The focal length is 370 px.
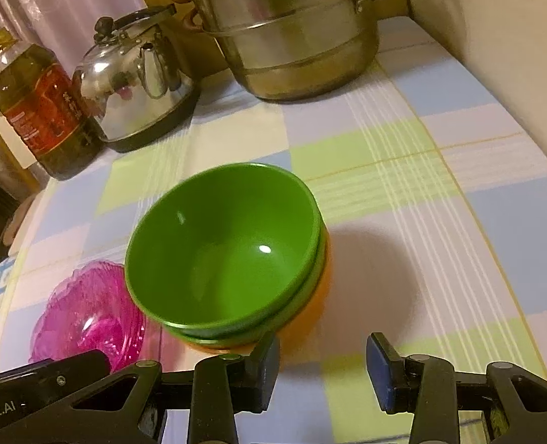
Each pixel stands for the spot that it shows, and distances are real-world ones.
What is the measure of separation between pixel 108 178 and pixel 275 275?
476mm

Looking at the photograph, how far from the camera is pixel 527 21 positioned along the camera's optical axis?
0.30 metres

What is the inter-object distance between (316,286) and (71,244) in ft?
1.59

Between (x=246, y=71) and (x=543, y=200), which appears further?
(x=246, y=71)

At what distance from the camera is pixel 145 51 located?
520mm

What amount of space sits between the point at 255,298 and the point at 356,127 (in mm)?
285

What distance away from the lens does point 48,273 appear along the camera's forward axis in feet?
1.80

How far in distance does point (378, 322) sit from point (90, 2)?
174.5 centimetres

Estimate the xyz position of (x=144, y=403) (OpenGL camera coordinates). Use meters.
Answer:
(-0.029, -0.038, -0.072)

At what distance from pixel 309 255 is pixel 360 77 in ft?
1.43

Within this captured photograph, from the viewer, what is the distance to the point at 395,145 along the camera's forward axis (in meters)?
0.44

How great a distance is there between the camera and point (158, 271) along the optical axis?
307 mm

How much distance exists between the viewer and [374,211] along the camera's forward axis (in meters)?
0.39

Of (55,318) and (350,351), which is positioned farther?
(55,318)

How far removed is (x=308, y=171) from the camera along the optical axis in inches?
18.35

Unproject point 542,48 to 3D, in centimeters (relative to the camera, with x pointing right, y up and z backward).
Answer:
(27.7, 19.5, -29.7)

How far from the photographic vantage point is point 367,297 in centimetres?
32.7

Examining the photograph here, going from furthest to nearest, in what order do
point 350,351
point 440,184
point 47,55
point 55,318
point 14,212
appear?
point 14,212
point 47,55
point 55,318
point 440,184
point 350,351

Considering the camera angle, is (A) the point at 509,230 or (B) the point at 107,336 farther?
(B) the point at 107,336

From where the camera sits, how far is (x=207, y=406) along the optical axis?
2.81 inches

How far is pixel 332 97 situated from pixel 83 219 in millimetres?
463

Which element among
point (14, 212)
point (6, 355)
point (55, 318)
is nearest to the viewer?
point (55, 318)

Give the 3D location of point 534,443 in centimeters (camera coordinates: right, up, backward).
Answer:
(4.5, -3.9, -4.6)
